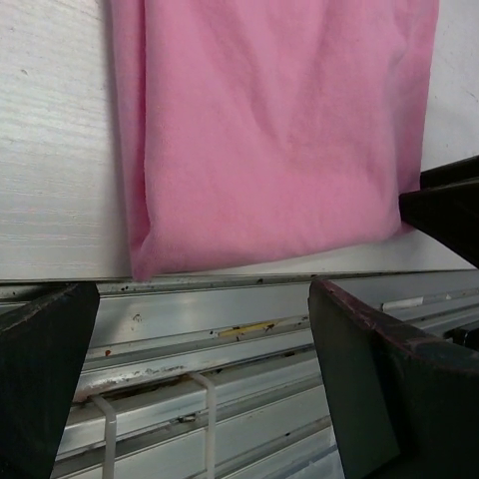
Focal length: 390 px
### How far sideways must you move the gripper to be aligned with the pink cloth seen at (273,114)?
31 millimeters right.

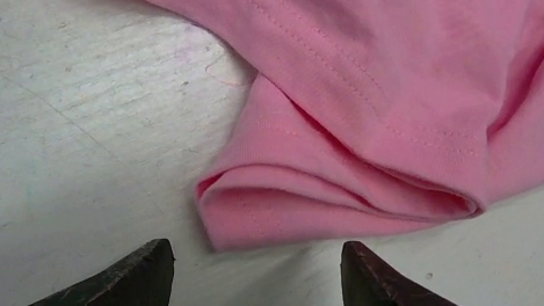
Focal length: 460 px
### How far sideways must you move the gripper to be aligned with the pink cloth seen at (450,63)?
69 millimeters right.

